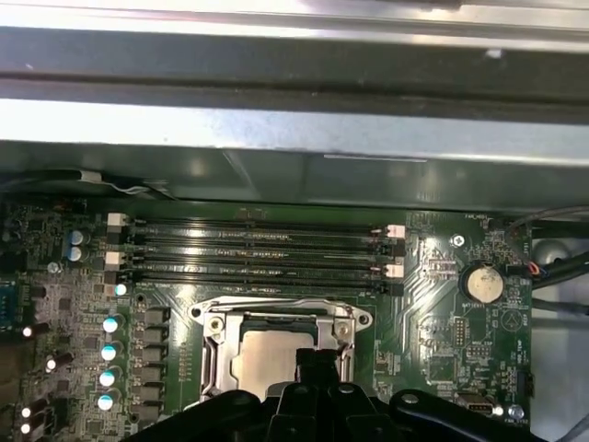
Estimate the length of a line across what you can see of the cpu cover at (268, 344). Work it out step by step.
Actual span ≈ 8.3 cm
Edges: (202, 348), (355, 341)
Apparent span = √((355 − 202)² + (348 − 341)²) = 153 px
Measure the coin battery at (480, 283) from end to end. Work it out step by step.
Actual span ≈ 2.2 cm
Edges: (476, 301), (486, 263)
Apparent span = √((486 − 476)² + (301 − 263)²) = 39 px
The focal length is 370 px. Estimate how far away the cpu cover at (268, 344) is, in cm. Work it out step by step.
Depth = focal length × actual span / apparent span = 370 × 8.3 / 153 = 20.1 cm
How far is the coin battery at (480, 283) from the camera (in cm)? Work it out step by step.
Depth = focal length × actual span / apparent span = 370 × 2.2 / 39 = 20.9 cm
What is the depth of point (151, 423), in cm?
20.0
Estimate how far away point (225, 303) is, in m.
0.202
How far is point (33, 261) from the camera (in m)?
0.206
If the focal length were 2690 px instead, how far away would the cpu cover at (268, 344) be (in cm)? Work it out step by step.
Depth = focal length × actual span / apparent span = 2690 × 8.3 / 153 = 145.9 cm
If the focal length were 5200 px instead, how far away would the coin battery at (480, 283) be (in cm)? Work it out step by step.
Depth = focal length × actual span / apparent span = 5200 × 2.2 / 39 = 293.3 cm
